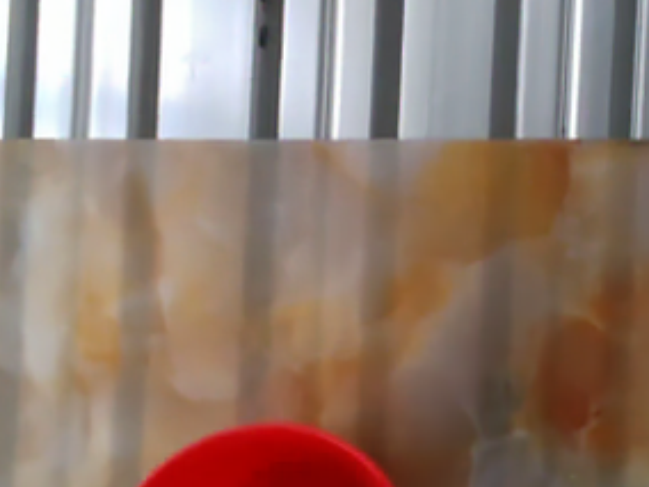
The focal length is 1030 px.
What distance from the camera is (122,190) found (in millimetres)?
347

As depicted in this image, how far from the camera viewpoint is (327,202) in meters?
0.341

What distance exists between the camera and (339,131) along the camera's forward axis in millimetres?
343

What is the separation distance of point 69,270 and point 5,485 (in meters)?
0.072

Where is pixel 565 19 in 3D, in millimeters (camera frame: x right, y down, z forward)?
(80, -74, 338)

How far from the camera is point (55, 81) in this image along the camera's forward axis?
13.80 inches

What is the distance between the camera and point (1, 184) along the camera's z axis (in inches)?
13.79

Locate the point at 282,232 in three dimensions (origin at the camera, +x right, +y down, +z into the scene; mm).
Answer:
(-14, -4, 342)

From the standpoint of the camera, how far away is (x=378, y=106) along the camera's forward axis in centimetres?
34.2

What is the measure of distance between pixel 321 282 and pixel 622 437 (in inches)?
4.40

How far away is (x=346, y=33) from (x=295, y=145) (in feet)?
0.134

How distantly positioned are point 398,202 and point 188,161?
70 millimetres

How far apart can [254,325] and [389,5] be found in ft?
0.376

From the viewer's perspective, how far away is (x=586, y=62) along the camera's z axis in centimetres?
33.7

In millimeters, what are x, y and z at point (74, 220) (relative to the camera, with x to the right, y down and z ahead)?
(-81, -7, 348)

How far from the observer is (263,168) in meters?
0.343

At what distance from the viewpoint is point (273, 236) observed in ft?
1.123

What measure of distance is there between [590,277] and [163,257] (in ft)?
0.461
